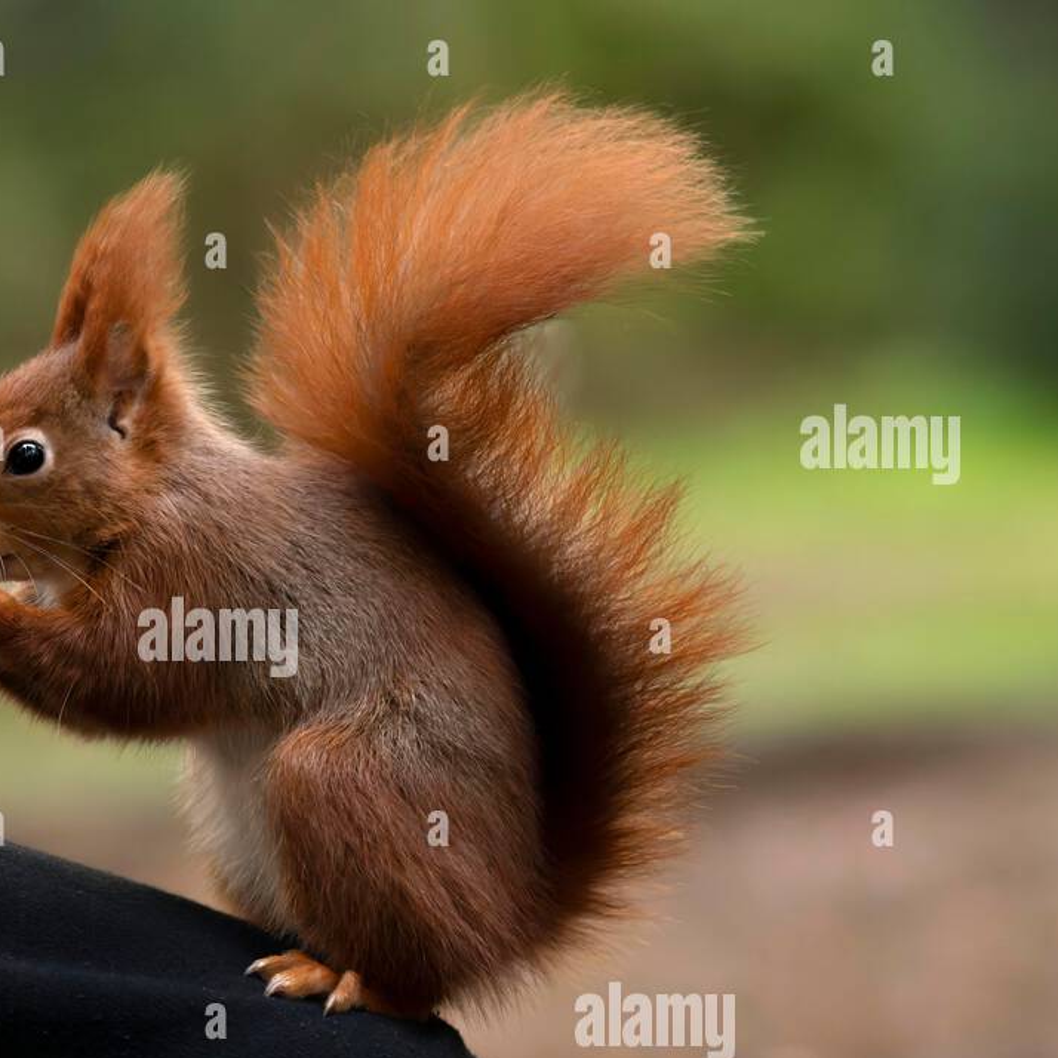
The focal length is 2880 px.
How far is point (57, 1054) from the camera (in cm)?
55.1
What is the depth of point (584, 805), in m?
0.680
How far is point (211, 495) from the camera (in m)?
0.712
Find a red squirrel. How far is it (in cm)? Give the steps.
Position in the image: (377, 557)
Edges: (331, 187), (408, 1012)
Size in pixels = √((408 − 331)² + (1012 − 187)²) = 829 px
True size ≈ 19.5 cm
Distance from the camera = focal length × true size ÷ size in pixels = 2880 × 19.5 ÷ 829 = 67.7 cm
